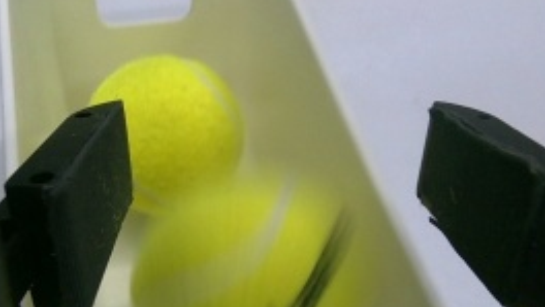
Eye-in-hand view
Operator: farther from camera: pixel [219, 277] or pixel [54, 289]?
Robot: pixel [219, 277]
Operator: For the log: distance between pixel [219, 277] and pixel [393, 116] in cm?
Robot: 18.2
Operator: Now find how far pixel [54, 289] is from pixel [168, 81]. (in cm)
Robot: 10.7
